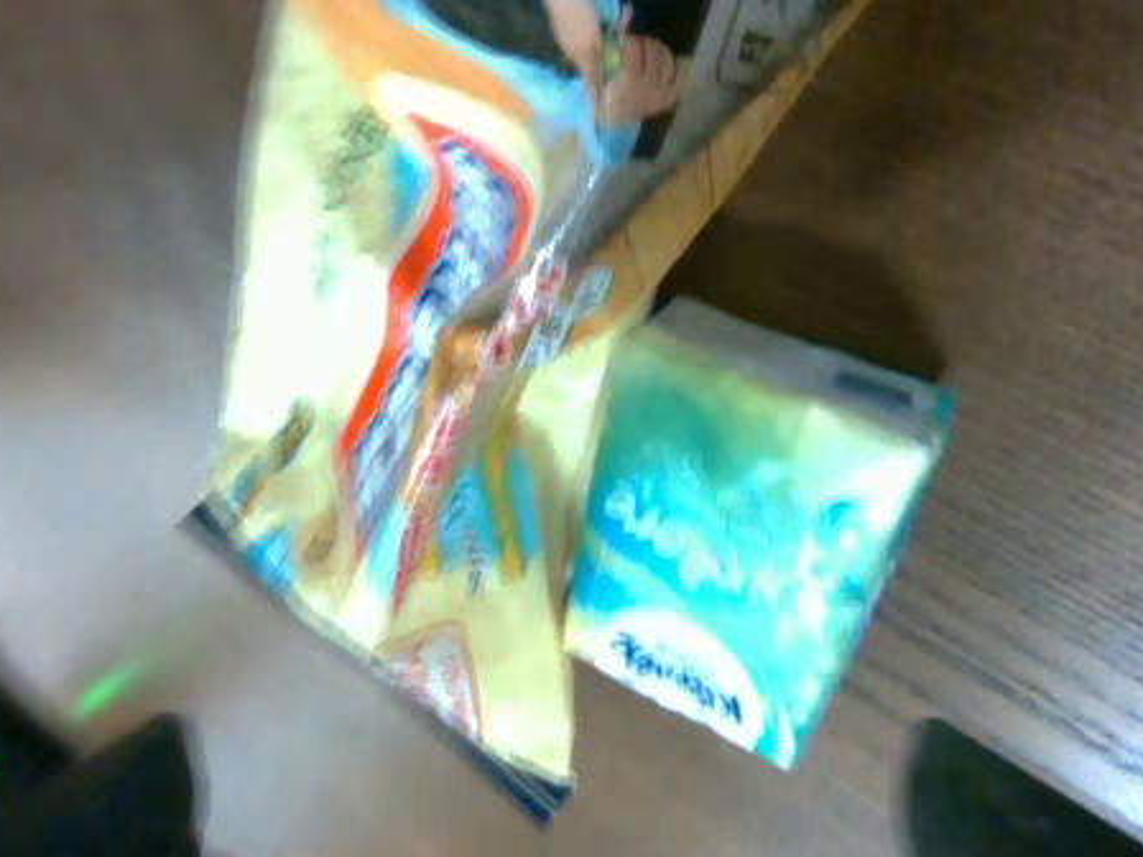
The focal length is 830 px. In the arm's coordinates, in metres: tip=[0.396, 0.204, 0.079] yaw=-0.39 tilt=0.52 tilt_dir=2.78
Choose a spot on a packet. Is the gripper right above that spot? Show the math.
Packet: pixel (771, 442)
Spot straight below the gripper: (718, 534)
Gap right in the picture: about 0.006 m
Gap up in the picture: about 0.019 m
Picture right, in the arm's axes = (cos(yaw), sin(yaw)) = (cos(-0.39), sin(-0.39)) = (0.925, -0.380)
Picture up, in the arm's axes = (-sin(yaw), cos(yaw)) = (0.380, 0.925)
Move = gap right * picture right + gap up * picture up = 0.006 * (0.925, -0.380) + 0.019 * (0.380, 0.925) = (0.013, 0.015) m
Goal = tip + move = (0.396, 0.204) + (0.013, 0.015) = (0.409, 0.219) m
Length of the move = sqrt(0.013^2 + 0.015^2) = 0.01985 m
Lined up (within 0.02 m)? 0.01985 < 0.02, so yes
